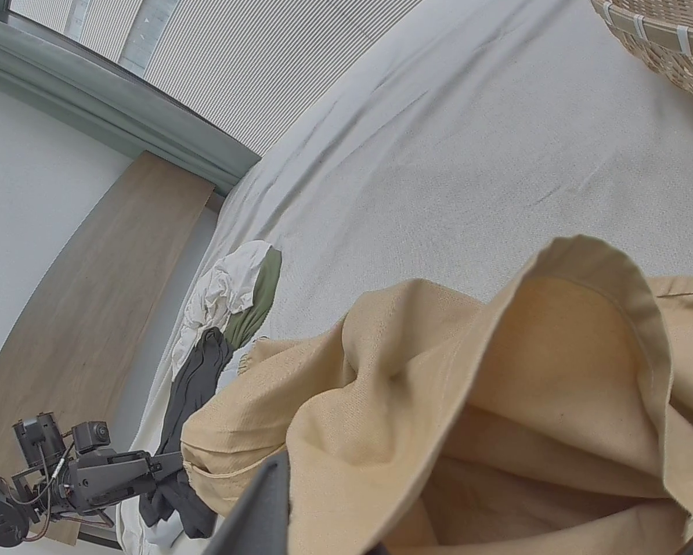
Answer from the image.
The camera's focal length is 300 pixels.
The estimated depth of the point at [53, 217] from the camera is 30.7 inches.
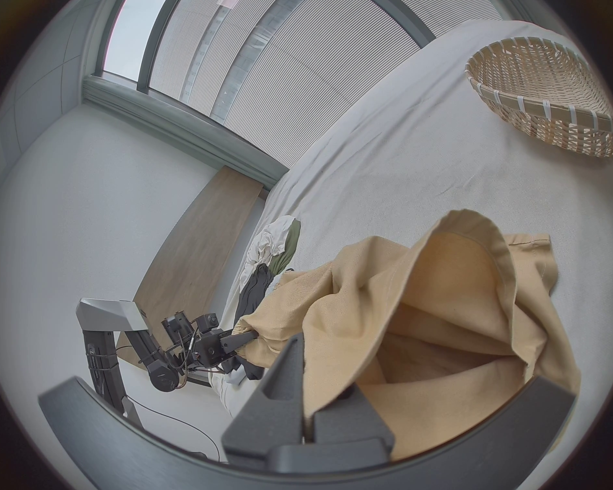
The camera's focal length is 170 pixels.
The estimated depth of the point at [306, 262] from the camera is 16.1 inches.
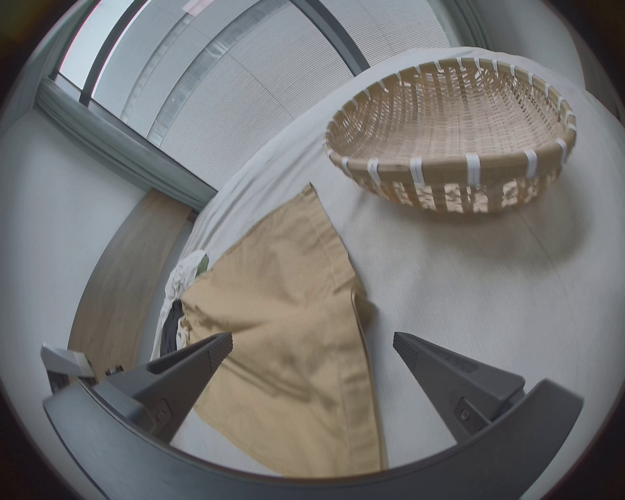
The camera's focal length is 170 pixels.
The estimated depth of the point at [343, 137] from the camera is 7.9 inches.
